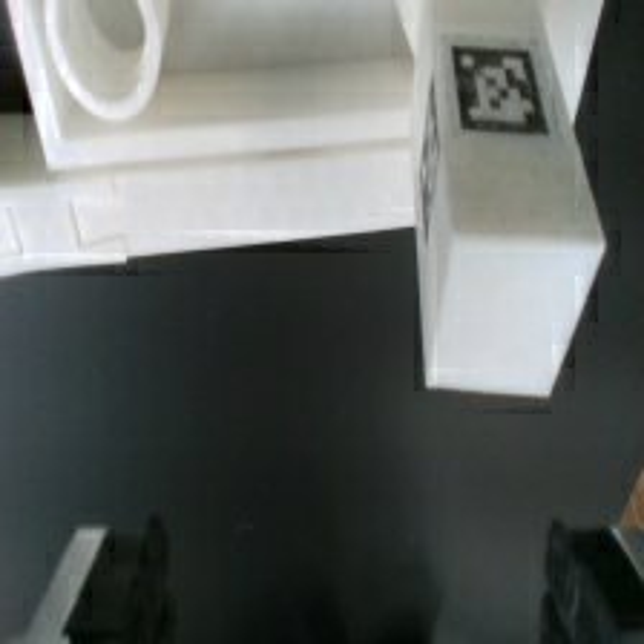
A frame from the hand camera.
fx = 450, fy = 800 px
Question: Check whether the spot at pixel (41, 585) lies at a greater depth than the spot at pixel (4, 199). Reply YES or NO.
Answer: YES.

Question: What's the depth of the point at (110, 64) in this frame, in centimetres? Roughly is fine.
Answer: 15 centimeters.

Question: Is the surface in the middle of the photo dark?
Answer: Yes, it is dark.

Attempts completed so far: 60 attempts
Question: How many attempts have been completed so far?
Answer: 60 attempts

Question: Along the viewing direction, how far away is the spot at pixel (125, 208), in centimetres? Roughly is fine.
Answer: 16 centimeters.

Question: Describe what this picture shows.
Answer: A white structure with a ring-shaped part and a protruding block bearing black-and-white square markers sits above a dark surface, with two gripper fingers at the bottom edge.

